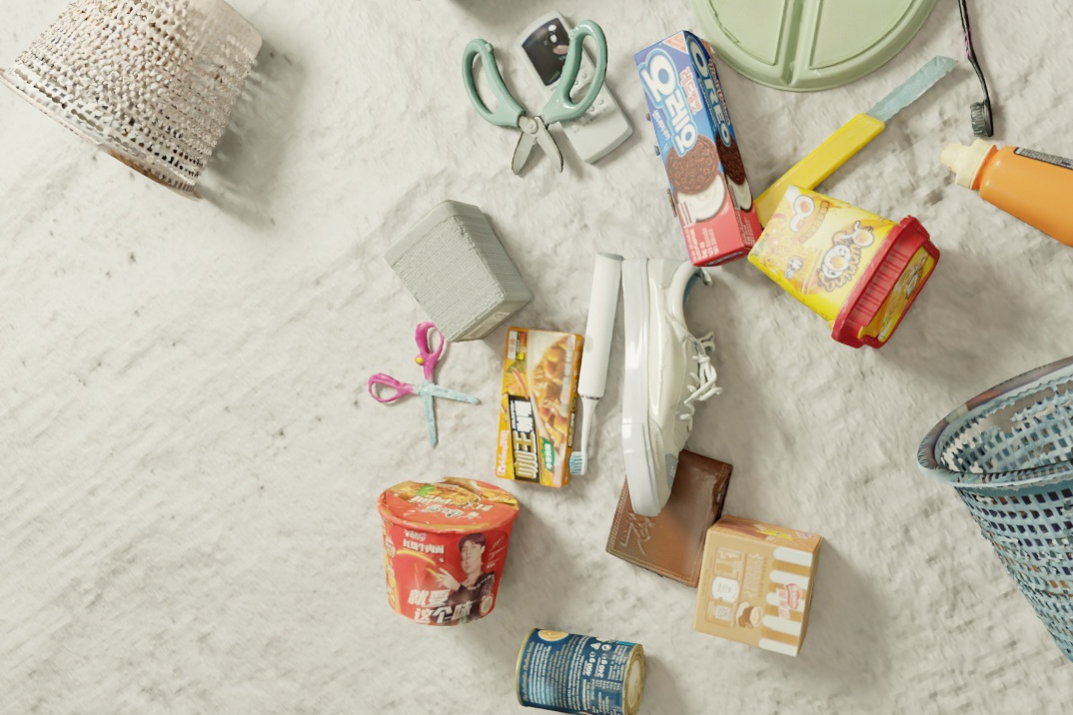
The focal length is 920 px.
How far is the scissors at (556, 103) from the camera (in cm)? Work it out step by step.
Edge pixels: (592, 21), (517, 175)
Actual span parallel to the image plane: about 16.7 cm
Span in the image = sqrt((592 - 517)^2 + (175 - 21)^2) = 171 px
Depth = focal length * actual span / span in the image = 920 * 16.7 / 171 = 89.8 cm
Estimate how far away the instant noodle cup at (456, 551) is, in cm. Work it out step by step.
Edge pixels: (448, 478), (448, 625)
Actual span parallel to the image plane: about 14.6 cm
Span in the image = 625 - 478 = 147 px
Depth = focal length * actual span / span in the image = 920 * 14.6 / 147 = 91.4 cm
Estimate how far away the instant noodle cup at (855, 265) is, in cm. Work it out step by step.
Edge pixels: (772, 213), (912, 304)
Actual span parallel to the image plane: about 14.3 cm
Span in the image = sqrt((912 - 772)^2 + (304 - 213)^2) = 167 px
Depth = focal length * actual span / span in the image = 920 * 14.3 / 167 = 78.8 cm
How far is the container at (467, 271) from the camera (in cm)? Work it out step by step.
Edge pixels: (421, 218), (501, 323)
Actual span parallel to the image plane: about 13.1 cm
Span in the image = sqrt((501 - 421)^2 + (323 - 218)^2) = 132 px
Depth = focal length * actual span / span in the image = 920 * 13.1 / 132 = 91.3 cm
